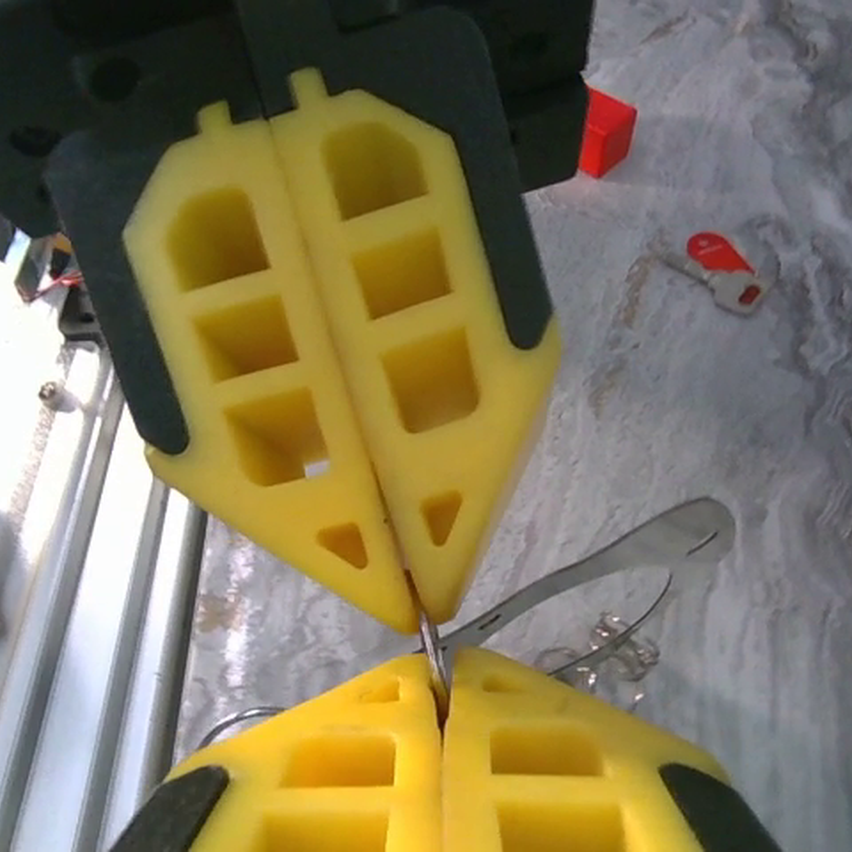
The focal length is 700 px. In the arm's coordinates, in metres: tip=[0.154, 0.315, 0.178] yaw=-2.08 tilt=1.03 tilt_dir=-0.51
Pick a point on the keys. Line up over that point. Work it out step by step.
Keys: at (730, 267)
Going straight down, the gripper lands at: (448, 806)
Error right in the image: about 0.147 m
Error up in the image: about 0.232 m
Image right, in the arm's axes = (cos(yaw), sin(yaw)) = (cos(-2.08), sin(-2.08)) = (-0.487, -0.873)
Image up, in the arm's axes = (-sin(yaw), cos(yaw)) = (0.873, -0.487)
Move = error right * image right + error up * image up = 0.147 * (-0.487, -0.873) + 0.232 * (0.873, -0.487) = (0.131, -0.241) m
New position = tip + move = (0.154, 0.315) + (0.131, -0.241) = (0.285, 0.074) m
Length of the move = sqrt(0.131^2 + (-0.241)^2) = 0.274 m
Lined up before the move (within 0.02 m)? 0.274 >= 0.02, so no
